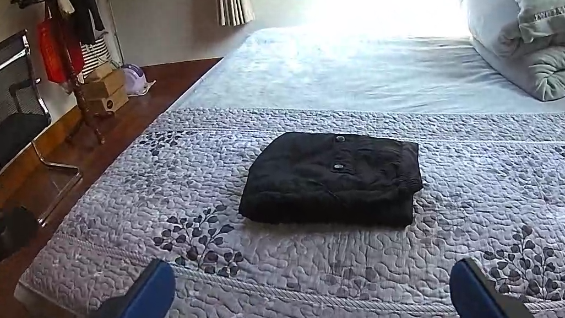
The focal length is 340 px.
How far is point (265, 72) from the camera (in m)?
1.311
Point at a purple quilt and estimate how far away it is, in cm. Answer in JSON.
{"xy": [422, 276], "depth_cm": 51.3}
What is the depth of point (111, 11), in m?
2.268
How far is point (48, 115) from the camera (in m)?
1.412
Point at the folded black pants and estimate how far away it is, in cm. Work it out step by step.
Pixel: (333, 177)
Endpoints: (247, 176), (422, 183)
Apparent span = sqrt((422 - 247)^2 + (183 - 176)^2) = 175 px
Actual span ≈ 33.5 cm
Distance from the camera = focal length * actual span / apparent span = 340 * 33.5 / 175 = 65.1 cm
